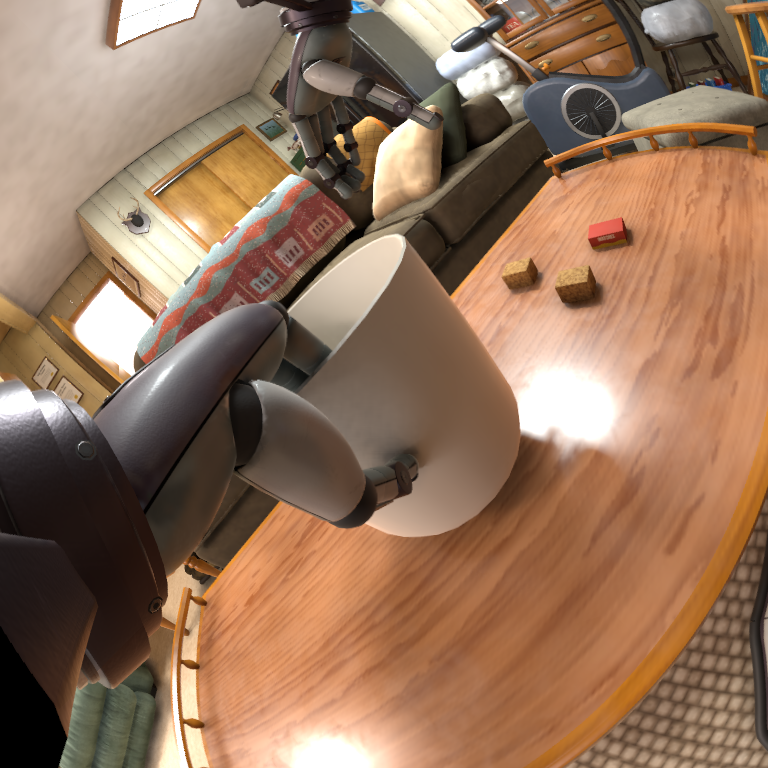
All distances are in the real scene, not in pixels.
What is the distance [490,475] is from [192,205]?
10.956 feet

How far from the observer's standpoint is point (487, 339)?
0.435m

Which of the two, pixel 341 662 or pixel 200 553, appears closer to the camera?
pixel 341 662

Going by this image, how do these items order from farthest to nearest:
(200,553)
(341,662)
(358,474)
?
(200,553), (341,662), (358,474)

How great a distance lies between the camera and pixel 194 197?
244.7cm

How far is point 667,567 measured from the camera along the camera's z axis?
0.464 ft

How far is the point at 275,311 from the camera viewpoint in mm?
118

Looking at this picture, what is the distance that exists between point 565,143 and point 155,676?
357.9 cm

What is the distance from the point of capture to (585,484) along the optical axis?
0.745ft

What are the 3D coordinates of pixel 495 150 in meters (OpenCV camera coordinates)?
(0.356, -0.745, 0.858)

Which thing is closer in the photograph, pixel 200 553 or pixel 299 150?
pixel 200 553

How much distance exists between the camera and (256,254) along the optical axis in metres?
1.108

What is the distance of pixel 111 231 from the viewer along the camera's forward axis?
1.969 metres

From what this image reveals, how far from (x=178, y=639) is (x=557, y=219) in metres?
0.987

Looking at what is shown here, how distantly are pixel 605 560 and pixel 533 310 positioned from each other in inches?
12.48

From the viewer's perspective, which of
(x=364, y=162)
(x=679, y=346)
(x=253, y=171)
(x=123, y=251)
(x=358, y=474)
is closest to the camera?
(x=358, y=474)

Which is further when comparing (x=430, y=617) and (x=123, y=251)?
(x=123, y=251)

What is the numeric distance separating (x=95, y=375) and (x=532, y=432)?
3.836m

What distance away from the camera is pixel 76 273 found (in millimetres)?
2401

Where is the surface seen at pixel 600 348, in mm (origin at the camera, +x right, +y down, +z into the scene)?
(220, -36, 293)

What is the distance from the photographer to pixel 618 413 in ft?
0.789

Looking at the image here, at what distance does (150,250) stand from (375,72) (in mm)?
2208

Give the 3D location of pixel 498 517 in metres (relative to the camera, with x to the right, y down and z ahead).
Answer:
(0.099, 0.116, 0.265)
